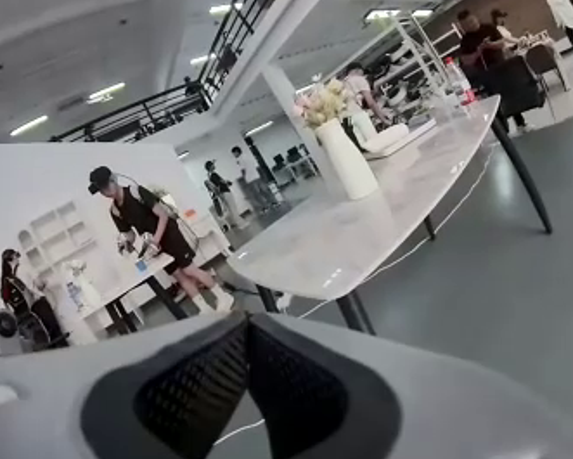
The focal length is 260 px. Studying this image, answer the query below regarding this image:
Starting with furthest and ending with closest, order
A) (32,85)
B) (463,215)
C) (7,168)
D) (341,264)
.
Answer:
(32,85) > (7,168) > (463,215) > (341,264)

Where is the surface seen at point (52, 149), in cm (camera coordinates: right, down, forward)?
(-337.5, -105.5, 278.7)

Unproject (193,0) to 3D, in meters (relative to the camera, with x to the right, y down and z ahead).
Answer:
(-2.094, -5.436, 4.561)

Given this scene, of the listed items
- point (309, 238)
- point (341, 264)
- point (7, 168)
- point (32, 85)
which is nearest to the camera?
point (341, 264)

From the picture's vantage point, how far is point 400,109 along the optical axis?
287.2cm

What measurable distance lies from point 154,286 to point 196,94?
19.374ft

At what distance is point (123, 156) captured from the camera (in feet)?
11.34

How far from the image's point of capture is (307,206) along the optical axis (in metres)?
1.03

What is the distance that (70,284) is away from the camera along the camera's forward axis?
127.1 centimetres

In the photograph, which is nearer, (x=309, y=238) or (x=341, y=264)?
(x=341, y=264)

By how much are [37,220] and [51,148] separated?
3.607 feet

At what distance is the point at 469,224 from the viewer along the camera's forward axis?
5.467ft

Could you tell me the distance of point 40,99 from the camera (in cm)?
502.9

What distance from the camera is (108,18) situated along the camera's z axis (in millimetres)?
4221

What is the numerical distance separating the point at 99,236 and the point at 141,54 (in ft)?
21.61

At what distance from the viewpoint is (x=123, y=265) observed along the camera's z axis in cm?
340.2

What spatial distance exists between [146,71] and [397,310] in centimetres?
974.8

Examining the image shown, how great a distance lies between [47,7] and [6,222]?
473.8 centimetres

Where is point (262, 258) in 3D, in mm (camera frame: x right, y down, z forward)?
(-68, 85, 759)

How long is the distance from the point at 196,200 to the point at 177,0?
4935mm

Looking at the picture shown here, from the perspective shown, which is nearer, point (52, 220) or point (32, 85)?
point (52, 220)

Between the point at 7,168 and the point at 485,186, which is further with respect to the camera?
the point at 7,168

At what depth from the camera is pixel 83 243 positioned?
9.990 feet
